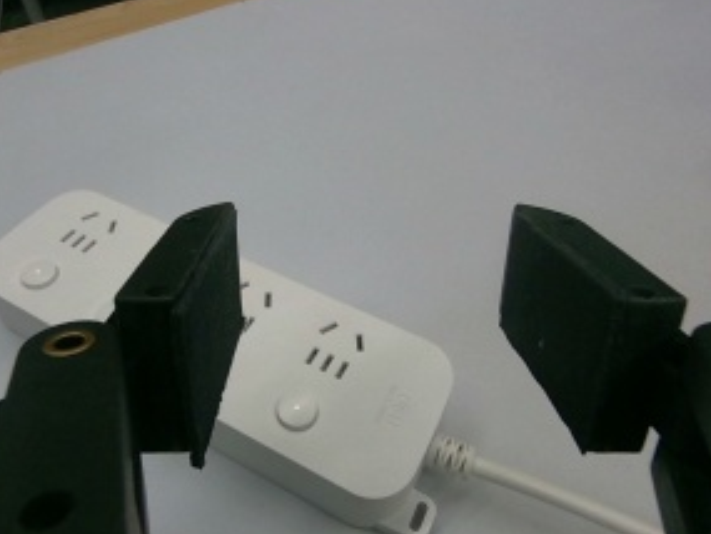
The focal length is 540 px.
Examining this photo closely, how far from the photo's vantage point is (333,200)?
0.312 meters

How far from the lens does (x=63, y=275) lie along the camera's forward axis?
8.81 inches

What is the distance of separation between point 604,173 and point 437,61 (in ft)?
0.519

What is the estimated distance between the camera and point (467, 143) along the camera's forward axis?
354 mm

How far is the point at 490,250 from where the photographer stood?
29.3 centimetres

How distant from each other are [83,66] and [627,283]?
41.9 cm

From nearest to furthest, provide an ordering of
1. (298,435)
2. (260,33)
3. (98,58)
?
(298,435), (98,58), (260,33)

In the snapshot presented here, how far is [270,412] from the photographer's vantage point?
0.192m

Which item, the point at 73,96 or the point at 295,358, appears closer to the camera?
the point at 295,358

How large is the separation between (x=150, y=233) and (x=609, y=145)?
11.48 inches

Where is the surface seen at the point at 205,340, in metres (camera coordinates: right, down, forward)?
(-0.025, 0.012, 0.088)

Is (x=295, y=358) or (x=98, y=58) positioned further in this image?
(x=98, y=58)

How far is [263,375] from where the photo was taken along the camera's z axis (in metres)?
0.201

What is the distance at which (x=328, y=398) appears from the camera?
0.197 m

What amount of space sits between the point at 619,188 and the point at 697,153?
0.239 ft

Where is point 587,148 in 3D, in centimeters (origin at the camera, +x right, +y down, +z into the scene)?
(15.0, -7.7, 35.7)

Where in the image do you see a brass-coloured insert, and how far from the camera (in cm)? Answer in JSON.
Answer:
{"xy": [68, 340], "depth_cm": 7.5}

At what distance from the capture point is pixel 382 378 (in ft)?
0.668
